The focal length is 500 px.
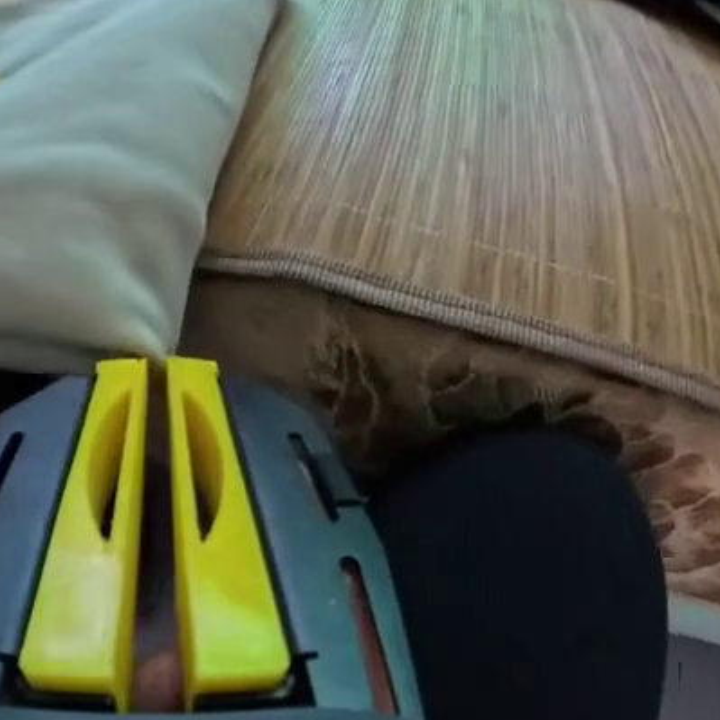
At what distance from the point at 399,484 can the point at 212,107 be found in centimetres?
20.5

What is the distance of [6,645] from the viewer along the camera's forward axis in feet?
0.155

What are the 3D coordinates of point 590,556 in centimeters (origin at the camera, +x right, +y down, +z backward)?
(9.5, 7.1, -18.6)

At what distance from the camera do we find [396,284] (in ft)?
0.800

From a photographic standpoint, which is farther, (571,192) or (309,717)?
(571,192)

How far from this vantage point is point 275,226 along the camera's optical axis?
257 millimetres

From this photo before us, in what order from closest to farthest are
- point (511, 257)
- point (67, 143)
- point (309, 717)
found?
point (309, 717)
point (67, 143)
point (511, 257)

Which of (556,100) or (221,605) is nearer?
(221,605)

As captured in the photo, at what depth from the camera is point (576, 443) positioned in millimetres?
226

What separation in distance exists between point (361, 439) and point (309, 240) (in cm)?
11.0

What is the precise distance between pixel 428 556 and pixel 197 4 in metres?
0.332

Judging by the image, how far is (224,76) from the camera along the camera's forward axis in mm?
252

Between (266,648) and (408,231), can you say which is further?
(408,231)

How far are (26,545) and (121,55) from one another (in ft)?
0.846

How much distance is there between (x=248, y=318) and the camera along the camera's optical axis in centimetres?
25.4

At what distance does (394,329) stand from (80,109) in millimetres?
180

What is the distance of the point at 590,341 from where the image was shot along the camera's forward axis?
234mm

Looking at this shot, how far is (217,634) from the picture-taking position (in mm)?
60

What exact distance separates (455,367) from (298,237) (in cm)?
9.9

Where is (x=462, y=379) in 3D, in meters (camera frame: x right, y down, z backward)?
(0.050, 0.009, -0.251)

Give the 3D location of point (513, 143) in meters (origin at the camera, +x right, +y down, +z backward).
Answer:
(0.101, -0.128, -0.301)

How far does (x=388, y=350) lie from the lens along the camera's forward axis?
0.251 meters

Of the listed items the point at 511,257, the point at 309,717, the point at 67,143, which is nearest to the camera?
the point at 309,717
